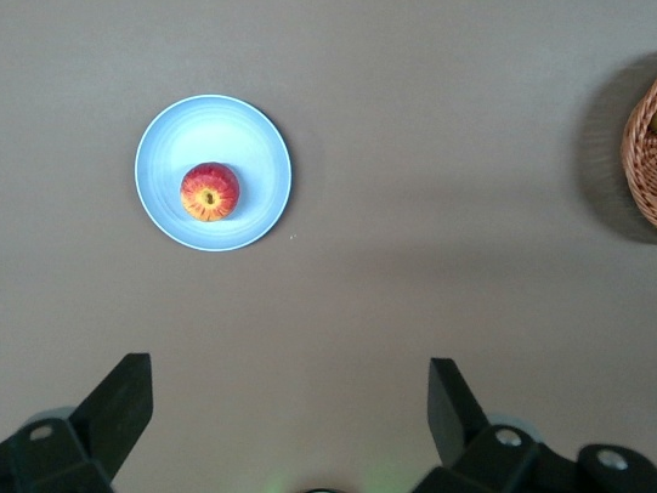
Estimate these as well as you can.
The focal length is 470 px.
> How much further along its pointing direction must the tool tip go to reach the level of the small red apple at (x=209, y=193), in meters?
~0.401 meters.
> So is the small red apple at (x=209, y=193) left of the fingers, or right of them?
Left.
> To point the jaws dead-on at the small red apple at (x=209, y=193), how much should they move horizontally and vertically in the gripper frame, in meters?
Left: 0.123 meters / up: 0.043 meters.
